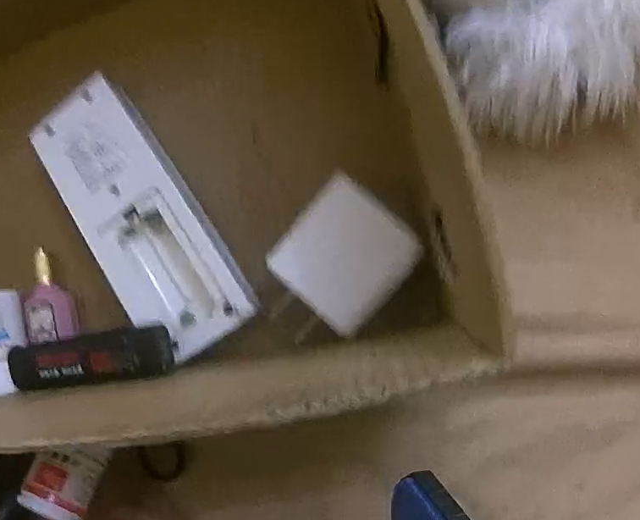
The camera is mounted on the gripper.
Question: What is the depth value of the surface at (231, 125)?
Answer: 8.2 inches

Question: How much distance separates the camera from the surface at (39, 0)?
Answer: 7.5 inches

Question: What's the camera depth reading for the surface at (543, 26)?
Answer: 6.9 inches

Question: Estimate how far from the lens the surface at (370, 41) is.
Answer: 8.0 inches

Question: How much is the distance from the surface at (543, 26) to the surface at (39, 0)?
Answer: 8.3 inches

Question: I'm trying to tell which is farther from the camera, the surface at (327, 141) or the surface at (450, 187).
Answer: The surface at (327, 141)

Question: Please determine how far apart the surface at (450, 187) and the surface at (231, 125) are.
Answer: 4.5 inches

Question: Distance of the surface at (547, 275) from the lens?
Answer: 7.4 inches

